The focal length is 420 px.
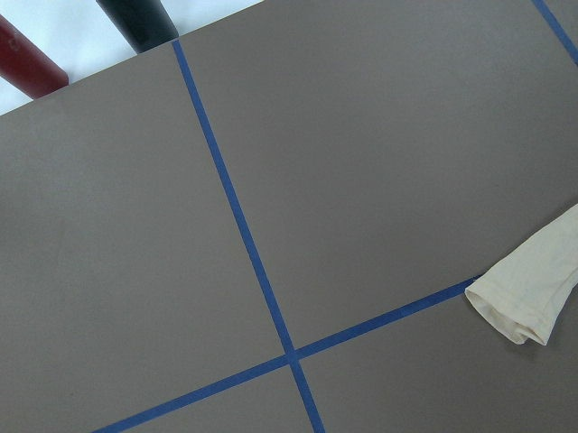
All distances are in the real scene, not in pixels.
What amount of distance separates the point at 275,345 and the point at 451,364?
0.551 ft

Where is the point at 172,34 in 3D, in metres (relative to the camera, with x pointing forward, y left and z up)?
(0.605, 0.169, 0.266)

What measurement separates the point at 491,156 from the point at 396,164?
0.320ft

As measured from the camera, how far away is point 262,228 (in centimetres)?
44.7

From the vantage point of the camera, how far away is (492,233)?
41.7cm

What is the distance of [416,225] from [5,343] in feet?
1.495

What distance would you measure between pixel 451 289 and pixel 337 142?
7.53 inches

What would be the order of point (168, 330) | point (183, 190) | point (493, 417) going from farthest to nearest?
point (183, 190), point (168, 330), point (493, 417)

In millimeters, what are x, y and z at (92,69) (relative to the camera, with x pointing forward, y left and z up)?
(627, 294, 225)

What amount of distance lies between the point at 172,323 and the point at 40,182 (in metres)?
0.236

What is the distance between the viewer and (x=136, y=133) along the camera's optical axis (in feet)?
1.616

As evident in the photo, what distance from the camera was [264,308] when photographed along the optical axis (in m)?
0.427

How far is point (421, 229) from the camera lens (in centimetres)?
42.6

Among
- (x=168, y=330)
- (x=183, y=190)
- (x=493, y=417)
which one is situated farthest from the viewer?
(x=183, y=190)

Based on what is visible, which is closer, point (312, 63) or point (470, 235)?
point (470, 235)

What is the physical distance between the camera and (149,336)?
1.426 ft

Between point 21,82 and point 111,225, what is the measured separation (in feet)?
0.919

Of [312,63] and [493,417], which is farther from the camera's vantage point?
[312,63]

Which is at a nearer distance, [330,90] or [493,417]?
[493,417]

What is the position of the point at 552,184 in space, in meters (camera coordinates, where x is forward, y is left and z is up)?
(0.421, -0.264, 0.035)

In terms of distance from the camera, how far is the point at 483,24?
0.472 meters

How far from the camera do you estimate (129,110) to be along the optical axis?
50.1cm

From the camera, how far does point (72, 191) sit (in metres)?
0.485
